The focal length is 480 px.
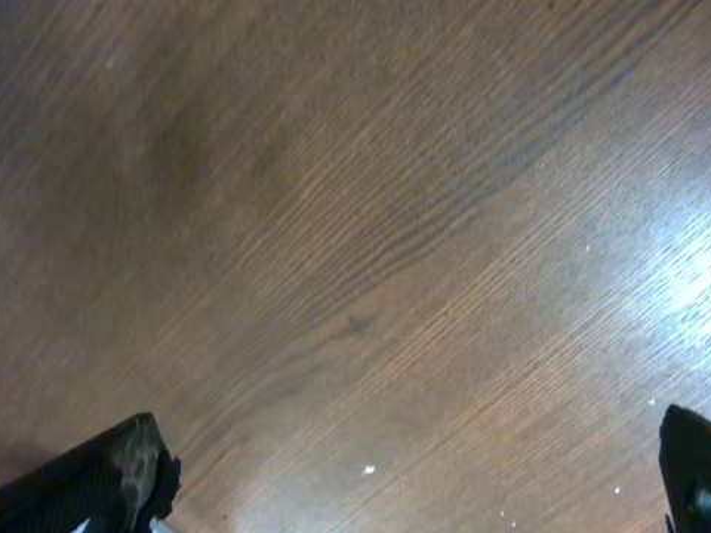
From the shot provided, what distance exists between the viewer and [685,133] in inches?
7.79

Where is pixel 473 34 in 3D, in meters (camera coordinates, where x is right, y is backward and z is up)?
(0.050, -0.200, 0.099)

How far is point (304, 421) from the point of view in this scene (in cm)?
26.1

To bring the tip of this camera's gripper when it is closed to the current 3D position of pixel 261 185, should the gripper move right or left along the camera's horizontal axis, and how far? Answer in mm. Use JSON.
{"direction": "left", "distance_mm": 51}

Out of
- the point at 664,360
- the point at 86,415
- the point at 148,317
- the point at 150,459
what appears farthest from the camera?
the point at 86,415

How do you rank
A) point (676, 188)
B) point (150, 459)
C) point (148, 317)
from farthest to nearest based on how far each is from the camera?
point (148, 317), point (676, 188), point (150, 459)

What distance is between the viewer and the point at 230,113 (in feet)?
0.73

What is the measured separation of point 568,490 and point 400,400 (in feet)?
0.34

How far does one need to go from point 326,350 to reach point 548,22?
0.18 m

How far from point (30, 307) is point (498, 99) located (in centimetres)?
25.8

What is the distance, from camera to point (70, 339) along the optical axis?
267 mm

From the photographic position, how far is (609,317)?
22.3cm

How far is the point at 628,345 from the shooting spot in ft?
0.74

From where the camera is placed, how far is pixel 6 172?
246 millimetres

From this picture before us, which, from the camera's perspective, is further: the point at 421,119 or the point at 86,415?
the point at 86,415

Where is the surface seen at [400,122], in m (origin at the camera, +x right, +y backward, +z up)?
(0.021, -0.214, 0.065)

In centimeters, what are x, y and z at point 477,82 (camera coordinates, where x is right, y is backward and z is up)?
(5.4, -20.5, 8.0)

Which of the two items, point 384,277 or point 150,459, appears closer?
point 150,459

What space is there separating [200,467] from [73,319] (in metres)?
0.11

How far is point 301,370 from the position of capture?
0.829ft

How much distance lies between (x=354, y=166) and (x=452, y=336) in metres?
0.10

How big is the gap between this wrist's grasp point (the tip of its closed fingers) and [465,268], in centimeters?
14.4

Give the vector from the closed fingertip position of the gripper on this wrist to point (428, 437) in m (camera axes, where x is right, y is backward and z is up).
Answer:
(0.032, -0.158, -0.056)

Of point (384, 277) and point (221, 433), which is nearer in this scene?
point (384, 277)

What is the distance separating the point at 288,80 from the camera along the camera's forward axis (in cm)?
21.6

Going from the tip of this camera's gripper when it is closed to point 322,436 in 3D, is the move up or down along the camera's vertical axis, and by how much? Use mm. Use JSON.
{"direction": "down", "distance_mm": 57}

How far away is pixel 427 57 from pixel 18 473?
0.32 meters
